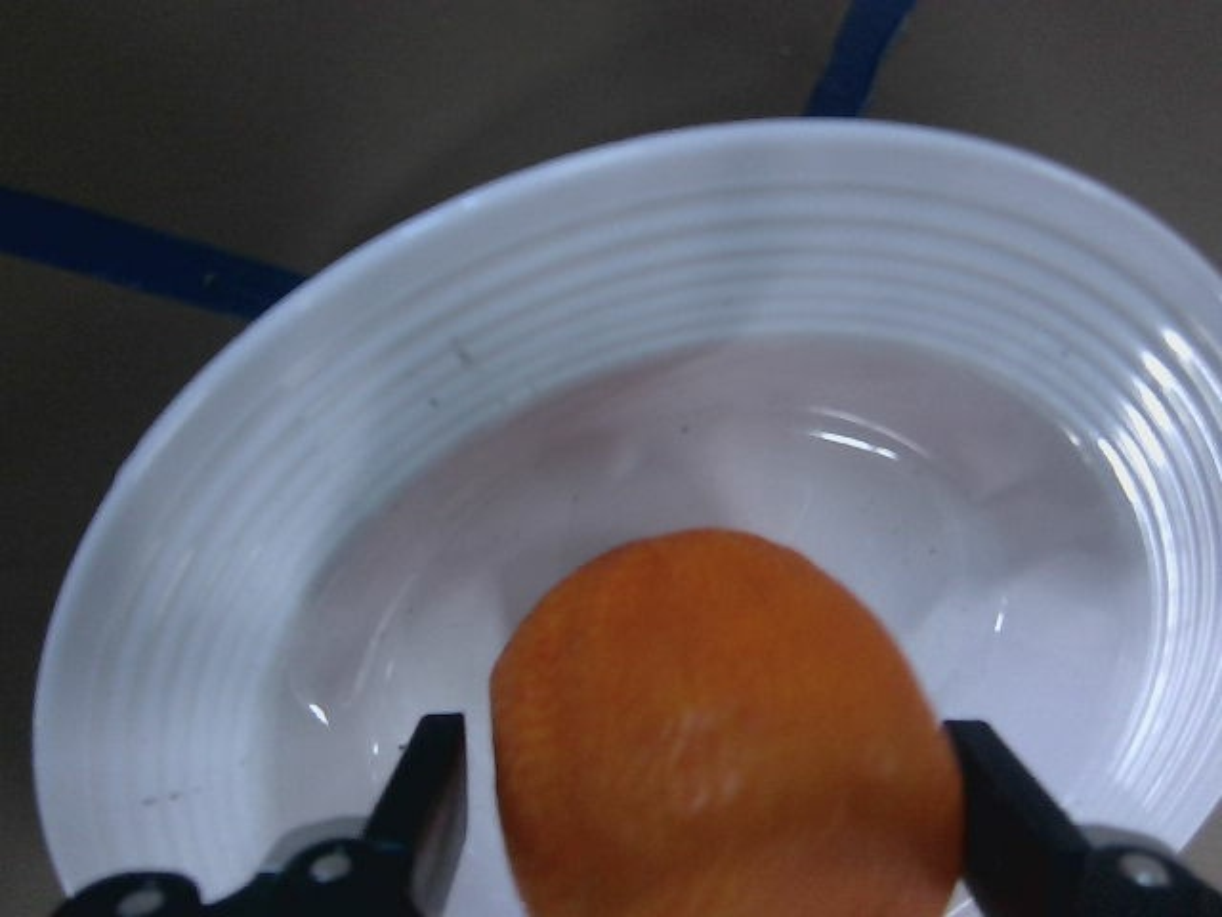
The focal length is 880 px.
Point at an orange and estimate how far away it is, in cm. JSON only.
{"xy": [722, 746], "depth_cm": 13.2}
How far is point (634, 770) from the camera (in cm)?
13.1
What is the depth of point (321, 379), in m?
0.14
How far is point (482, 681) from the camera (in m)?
0.19
